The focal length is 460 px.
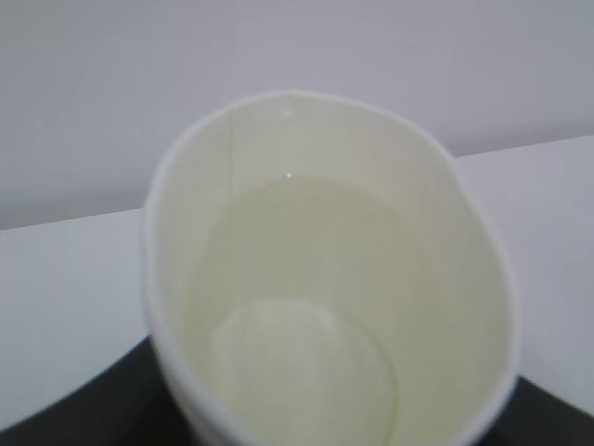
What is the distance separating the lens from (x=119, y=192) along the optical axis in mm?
373

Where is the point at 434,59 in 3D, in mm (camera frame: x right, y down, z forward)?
(107, -115, 356)

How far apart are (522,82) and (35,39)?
0.367 meters

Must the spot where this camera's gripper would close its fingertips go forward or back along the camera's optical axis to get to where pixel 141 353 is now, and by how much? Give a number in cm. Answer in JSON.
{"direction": "back", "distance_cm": 3.2}

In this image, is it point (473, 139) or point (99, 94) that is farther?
point (473, 139)

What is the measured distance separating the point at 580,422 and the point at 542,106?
40.1 centimetres

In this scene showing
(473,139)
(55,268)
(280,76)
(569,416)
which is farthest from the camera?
(473,139)

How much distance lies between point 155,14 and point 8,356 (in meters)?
0.216

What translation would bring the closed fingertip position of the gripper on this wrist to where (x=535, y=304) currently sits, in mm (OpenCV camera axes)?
(125, 20, 127)

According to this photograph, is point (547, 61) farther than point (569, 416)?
Yes

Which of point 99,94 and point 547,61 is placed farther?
point 547,61

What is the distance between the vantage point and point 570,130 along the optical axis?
1.407 ft

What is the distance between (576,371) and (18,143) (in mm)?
372

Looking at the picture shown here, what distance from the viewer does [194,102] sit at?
339 mm

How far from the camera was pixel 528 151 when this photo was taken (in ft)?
1.283

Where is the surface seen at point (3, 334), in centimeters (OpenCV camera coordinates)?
(-15.6, 6.8, 24.5)

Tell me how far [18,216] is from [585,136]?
505 mm

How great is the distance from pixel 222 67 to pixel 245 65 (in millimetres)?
17

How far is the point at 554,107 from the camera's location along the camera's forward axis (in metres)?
0.408

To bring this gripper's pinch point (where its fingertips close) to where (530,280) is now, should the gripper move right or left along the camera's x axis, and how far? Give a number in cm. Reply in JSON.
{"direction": "right", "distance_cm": 13.1}

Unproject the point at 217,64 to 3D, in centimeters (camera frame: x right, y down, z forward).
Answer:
(-5.6, -10.1, 32.4)

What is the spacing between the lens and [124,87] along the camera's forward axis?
12.67 inches

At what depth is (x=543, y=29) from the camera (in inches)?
14.08

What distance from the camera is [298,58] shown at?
333mm

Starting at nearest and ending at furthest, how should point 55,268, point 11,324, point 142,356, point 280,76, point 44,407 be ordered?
1. point 142,356
2. point 44,407
3. point 11,324
4. point 55,268
5. point 280,76

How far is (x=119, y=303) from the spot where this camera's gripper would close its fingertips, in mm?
176

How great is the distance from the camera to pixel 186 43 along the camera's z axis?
1.020 ft
